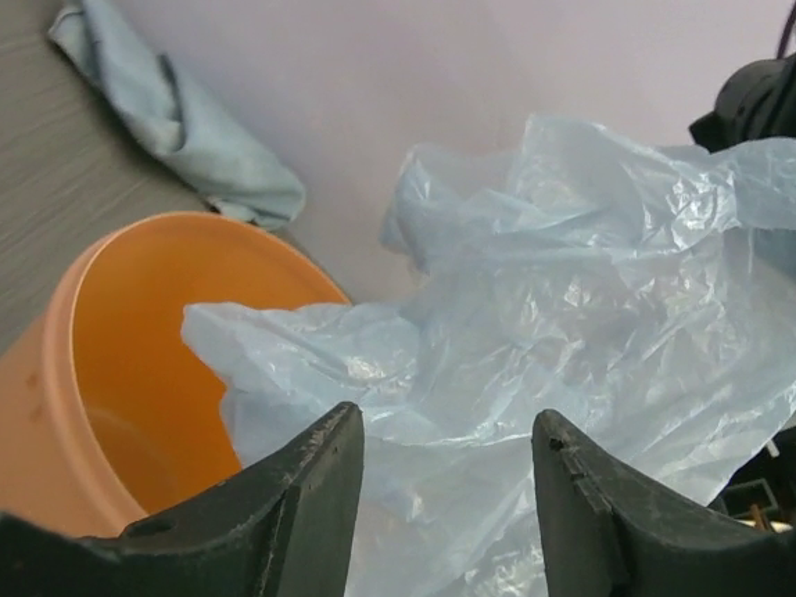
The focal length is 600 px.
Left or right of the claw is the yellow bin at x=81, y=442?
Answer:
That's left.
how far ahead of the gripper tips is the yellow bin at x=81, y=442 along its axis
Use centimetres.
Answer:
Close to 4 centimetres.
